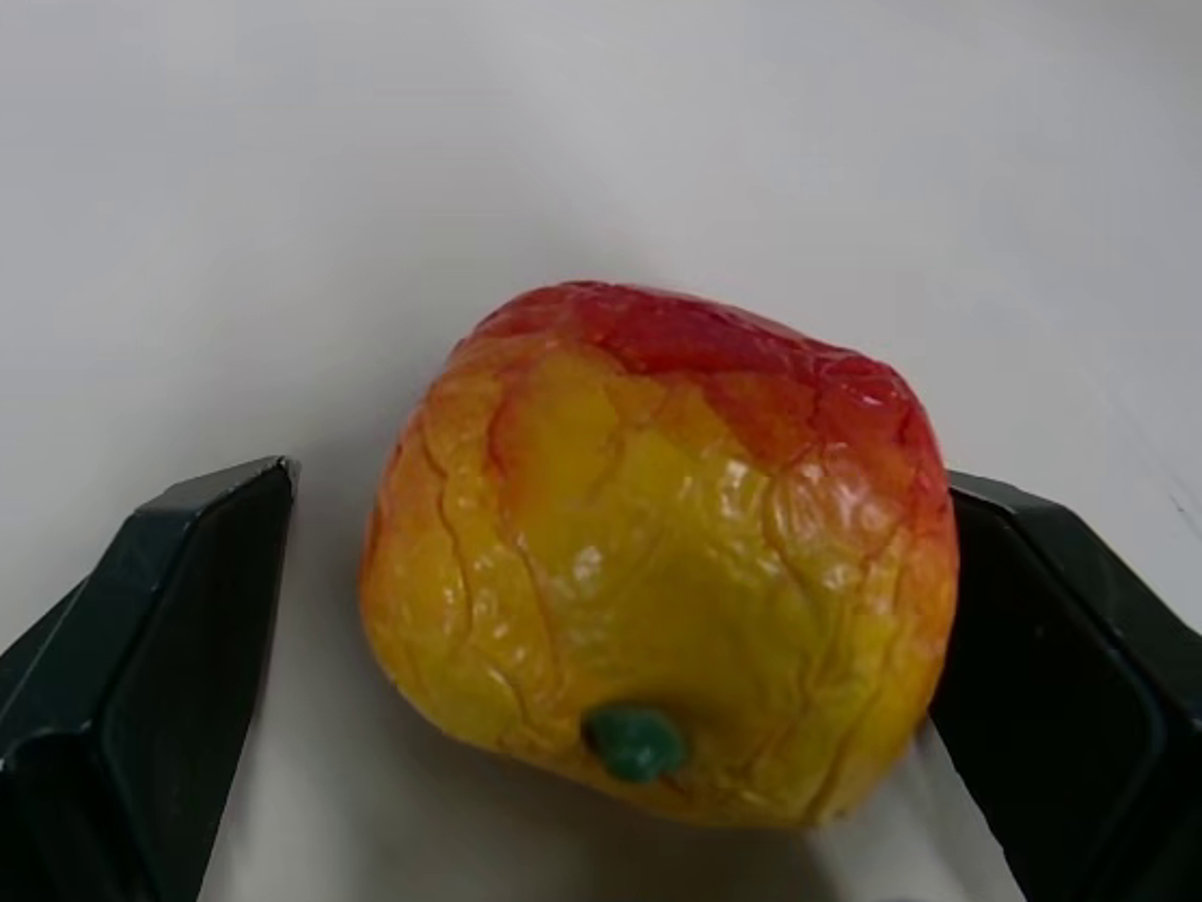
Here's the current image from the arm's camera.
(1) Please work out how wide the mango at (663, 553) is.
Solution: Roughly 49 millimeters
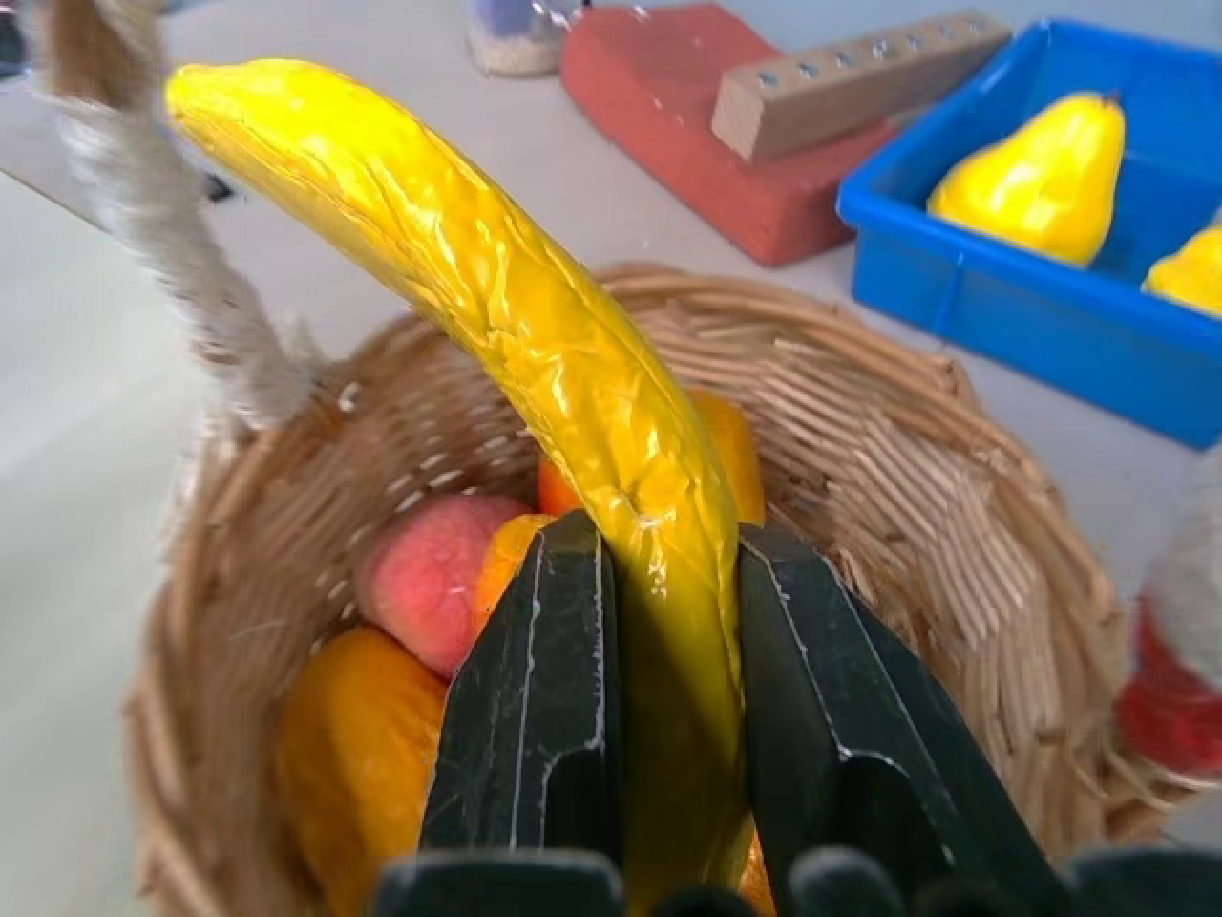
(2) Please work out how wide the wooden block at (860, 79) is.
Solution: Roughly 46 millimeters
